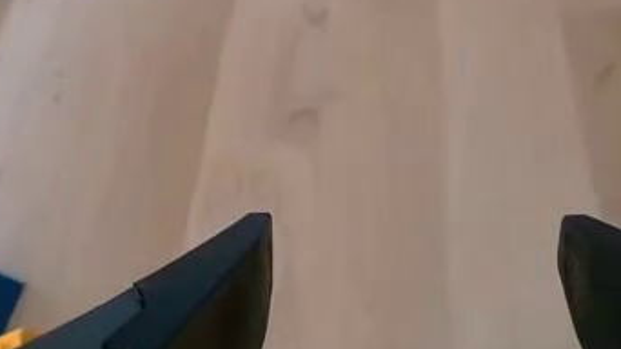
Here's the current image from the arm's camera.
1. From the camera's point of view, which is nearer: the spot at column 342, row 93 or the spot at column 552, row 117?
the spot at column 552, row 117
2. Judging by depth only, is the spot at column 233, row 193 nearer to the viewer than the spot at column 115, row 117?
yes
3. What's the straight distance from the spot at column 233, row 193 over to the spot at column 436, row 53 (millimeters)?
93 mm
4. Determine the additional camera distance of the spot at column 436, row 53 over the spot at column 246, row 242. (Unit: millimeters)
127 mm
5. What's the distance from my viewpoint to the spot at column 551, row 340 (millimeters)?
162 mm
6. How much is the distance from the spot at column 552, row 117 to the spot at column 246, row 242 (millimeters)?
139 mm
